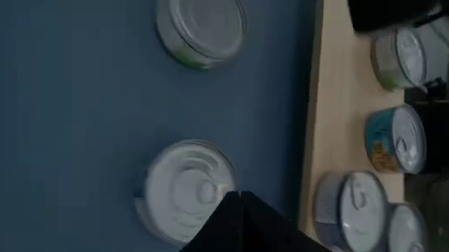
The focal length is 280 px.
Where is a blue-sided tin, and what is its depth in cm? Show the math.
Pixel: (394, 129)
Edge pixels: (393, 108), (397, 172)
Apparent size = √((397 − 393)² + (172 − 108)²) = 64 px
Physical size ≈ 7.6 cm
Depth = focal length × physical size ÷ apparent size = 280 × 7.6 ÷ 64 = 33.2 cm
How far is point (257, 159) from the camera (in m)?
0.30
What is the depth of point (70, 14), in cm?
21.6
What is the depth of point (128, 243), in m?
0.22
